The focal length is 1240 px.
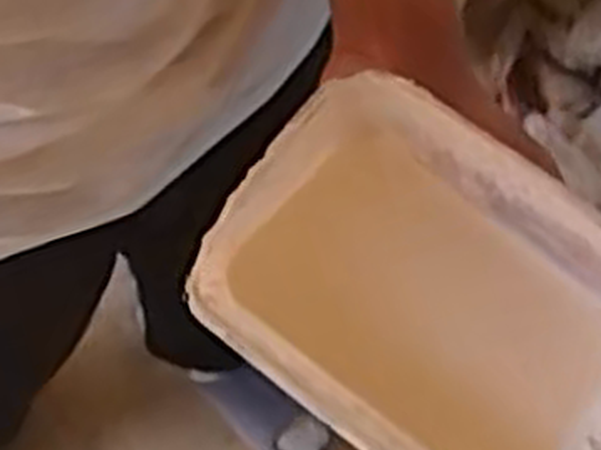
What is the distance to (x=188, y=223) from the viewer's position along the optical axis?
130.7 cm

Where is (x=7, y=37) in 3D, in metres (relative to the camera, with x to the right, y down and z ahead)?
(-0.105, -0.067, 0.434)

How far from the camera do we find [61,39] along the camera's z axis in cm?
44.6

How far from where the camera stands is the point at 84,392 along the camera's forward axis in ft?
4.646

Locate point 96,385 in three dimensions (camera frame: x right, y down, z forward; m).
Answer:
(-0.237, 0.186, 1.419)

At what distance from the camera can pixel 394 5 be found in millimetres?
489

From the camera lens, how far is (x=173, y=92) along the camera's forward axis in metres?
0.489

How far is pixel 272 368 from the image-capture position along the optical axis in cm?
45.7

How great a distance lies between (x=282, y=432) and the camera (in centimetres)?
136.7

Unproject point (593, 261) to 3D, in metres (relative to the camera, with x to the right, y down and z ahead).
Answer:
(0.109, 0.014, 0.470)

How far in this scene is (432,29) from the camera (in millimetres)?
490

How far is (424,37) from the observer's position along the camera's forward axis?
489 mm
